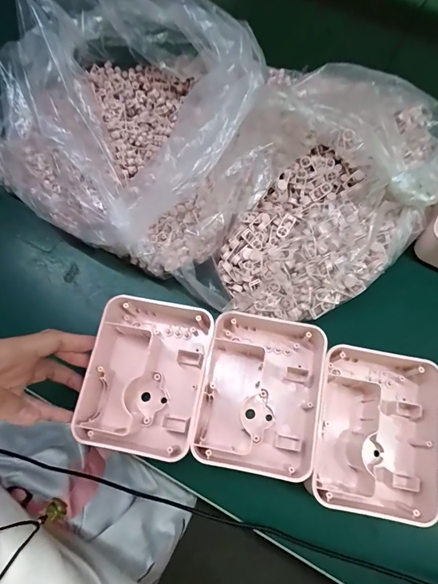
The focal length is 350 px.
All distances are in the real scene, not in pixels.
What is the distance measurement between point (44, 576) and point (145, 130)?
1.311ft

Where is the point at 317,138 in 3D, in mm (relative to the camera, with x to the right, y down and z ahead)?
(106, -160, 380)

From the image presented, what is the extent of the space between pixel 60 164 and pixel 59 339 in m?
0.180

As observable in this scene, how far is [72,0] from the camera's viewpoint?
0.368 meters

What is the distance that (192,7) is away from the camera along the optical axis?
34.5 cm

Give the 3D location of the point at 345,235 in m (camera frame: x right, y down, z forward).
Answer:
(0.125, -0.053, 0.341)

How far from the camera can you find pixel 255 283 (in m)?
0.330

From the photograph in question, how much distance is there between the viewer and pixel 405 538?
12.28 inches

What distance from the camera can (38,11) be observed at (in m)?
0.362

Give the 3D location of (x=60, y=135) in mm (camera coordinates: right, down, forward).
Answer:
(-147, -143, 346)

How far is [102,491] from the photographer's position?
0.379 meters

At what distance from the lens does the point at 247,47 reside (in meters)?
0.327

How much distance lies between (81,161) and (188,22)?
162mm

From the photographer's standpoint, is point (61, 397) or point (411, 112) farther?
point (411, 112)

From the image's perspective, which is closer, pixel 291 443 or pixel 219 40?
pixel 291 443

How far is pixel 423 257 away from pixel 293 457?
233 millimetres

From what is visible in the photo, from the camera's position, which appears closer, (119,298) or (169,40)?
(119,298)

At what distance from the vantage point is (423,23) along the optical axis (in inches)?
18.88

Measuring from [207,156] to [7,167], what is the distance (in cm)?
20.8

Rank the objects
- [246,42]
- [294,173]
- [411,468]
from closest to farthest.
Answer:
1. [411,468]
2. [246,42]
3. [294,173]

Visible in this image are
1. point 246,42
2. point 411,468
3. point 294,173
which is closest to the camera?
point 411,468

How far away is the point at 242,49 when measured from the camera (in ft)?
1.088

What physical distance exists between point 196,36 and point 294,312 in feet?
0.956
